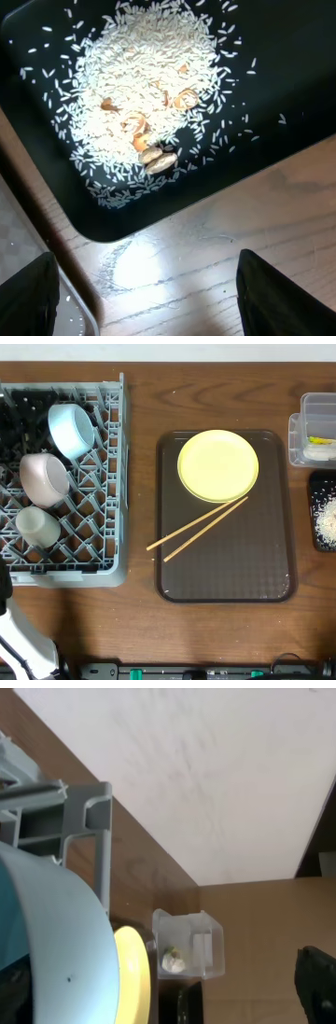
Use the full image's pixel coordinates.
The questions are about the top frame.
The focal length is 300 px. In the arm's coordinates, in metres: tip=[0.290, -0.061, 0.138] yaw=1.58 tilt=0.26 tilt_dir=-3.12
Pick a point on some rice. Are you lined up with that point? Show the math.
Rice: at (136, 93)
Going straight down, the gripper lands at: (143, 178)
Gap right in the picture ≈ -0.005 m
Gap up in the picture ≈ 0.065 m
Picture right, in the arm's axes = (cos(yaw), sin(yaw)) = (cos(1.58), sin(1.58)) = (-0.009, 1.000)
Picture up, in the arm's axes = (-sin(yaw), cos(yaw)) = (-1.000, -0.009)
Move = gap right × picture right + gap up × picture up = -0.005 × (-0.009, 1.000) + 0.065 × (-1.000, -0.009) = (-0.065, -0.006) m
Goal = tip + move = (0.290, -0.061) + (-0.065, -0.006) = (0.225, -0.067) m
Length of the move = √((-0.065)² + (-0.006)²) = 0.065 m
Lined up (within 0.02 m)? 0.065 ≥ 0.02, so no
